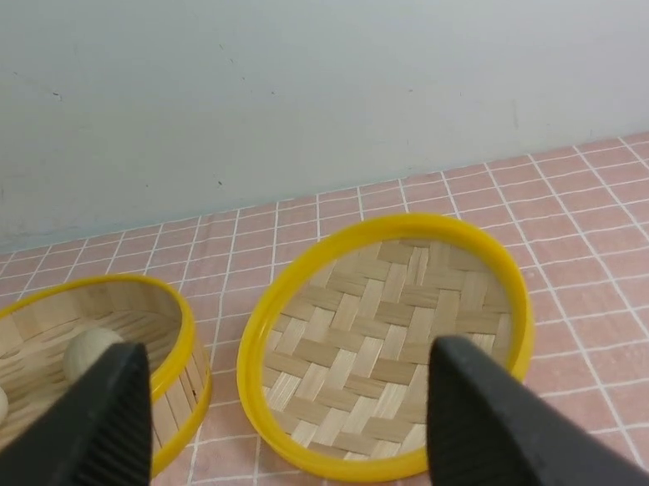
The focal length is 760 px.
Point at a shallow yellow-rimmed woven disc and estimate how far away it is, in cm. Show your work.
Location: (408, 280)
Edges: (274, 448), (491, 238)
Span in pixels = sqrt((491 - 274)^2 + (448 - 238)^2) = 302 px
Actual span ≈ 22.2 cm
Distance from the camera = focal length * actual span / span in pixels = 760 * 22.2 / 302 = 55.9 cm
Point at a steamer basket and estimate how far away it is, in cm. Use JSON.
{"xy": [10, 351], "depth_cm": 68.8}
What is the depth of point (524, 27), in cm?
78.1
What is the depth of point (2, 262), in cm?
93.1
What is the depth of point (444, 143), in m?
0.852
